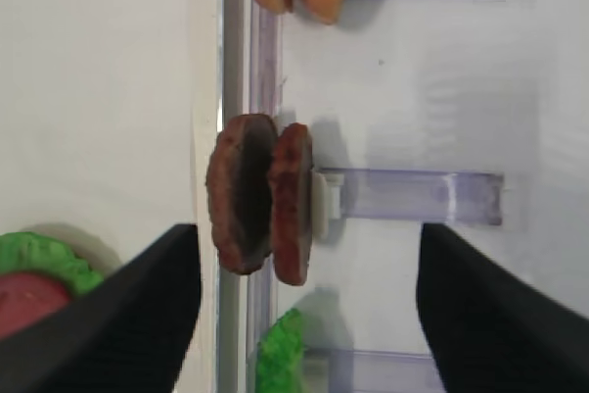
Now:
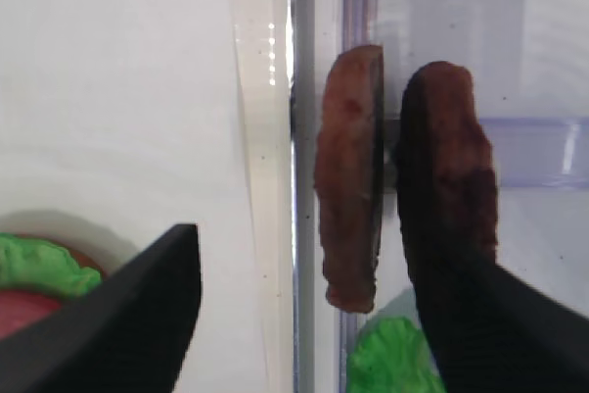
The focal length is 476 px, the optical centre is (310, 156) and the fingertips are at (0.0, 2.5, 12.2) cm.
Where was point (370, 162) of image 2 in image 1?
[236, 170]
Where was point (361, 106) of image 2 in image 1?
[233, 139]
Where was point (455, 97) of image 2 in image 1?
[288, 137]
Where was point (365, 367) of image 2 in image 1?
[272, 353]
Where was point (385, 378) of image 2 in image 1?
[286, 364]
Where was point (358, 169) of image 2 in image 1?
[227, 173]
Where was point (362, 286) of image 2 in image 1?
[234, 248]
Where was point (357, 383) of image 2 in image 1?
[266, 366]
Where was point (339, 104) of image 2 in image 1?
[223, 139]
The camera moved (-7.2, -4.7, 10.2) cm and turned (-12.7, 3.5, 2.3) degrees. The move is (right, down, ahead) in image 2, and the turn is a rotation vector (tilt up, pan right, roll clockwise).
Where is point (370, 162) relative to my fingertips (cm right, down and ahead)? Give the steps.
Same point in image 1: (236, 170)
Lens distortion: small
Corrected for the turn = (236, 170) rotated by (12.7, -3.5, -2.3) degrees = (203, 67)
Shift in x = 203 - 370 = -167 px
Pixels from centre = 203 - 310 = -107 px
Depth = (focal length * move right - pixels from centre * move ahead) / shift = (476 * (-7.2) - (-107) * 10.2) / (-167) = (-3427.2 - (-1091.4)) / (-167) = -2335.8 / (-167) = 14.0 cm
Right of the camera = (x - centre x) * depth / focal length = (370 - 310) * 14.0 / 476 = 1.8 cm
Down from the camera = (y - centre y) * depth / focal length = (162 - 156) * 14.0 / 476 = 0.2 cm
From the fingertips = (right, down, depth) - fingertips = (1.8, 0.2, 14.0) - (0.0, 2.5, 12.2) = (1.8, -2.3, 1.8) cm
Is that point where the fingertips would close? no
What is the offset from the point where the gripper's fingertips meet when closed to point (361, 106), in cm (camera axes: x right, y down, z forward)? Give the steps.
Same point in image 1: (233, 139)
Lens distortion: small
Corrected for the turn = (233, 139) rotated by (12.7, -3.5, -2.3) degrees = (197, 34)
Shift in x = 197 - 361 = -164 px
Pixels from centre = 197 - 310 = -113 px
Depth = (focal length * move right - pixels from centre * move ahead) / shift = (476 * (-7.2) - (-113) * 10.2) / (-164) = (-3427.2 - (-1152.6)) / (-164) = -2274.6 / (-164) = 13.9 cm
Right of the camera = (x - centre x) * depth / focal length = (361 - 310) * 13.9 / 476 = 1.5 cm
Down from the camera = (y - centre y) * depth / focal length = (106 - 156) * 13.9 / 476 = -1.5 cm
From the fingertips = (right, down, depth) - fingertips = (1.5, -1.5, 13.9) - (0.0, 2.5, 12.2) = (1.5, -4.0, 1.7) cm
Is that point where the fingertips would close? no
